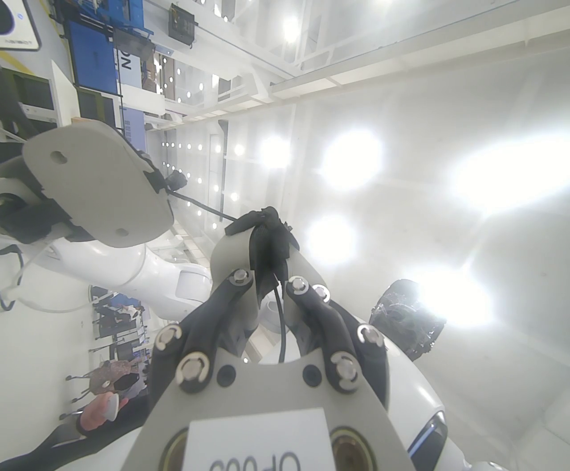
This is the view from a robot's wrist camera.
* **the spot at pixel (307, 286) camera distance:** 9.1 cm.
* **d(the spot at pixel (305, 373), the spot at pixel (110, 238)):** 11.5 cm.
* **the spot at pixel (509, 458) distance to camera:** 273.2 cm.
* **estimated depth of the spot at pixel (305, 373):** 6.3 cm.
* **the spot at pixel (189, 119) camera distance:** 654.9 cm.
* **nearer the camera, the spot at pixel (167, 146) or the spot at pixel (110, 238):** The spot at pixel (110, 238).
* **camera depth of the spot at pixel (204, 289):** 39.4 cm.
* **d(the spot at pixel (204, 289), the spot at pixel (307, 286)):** 35.1 cm.
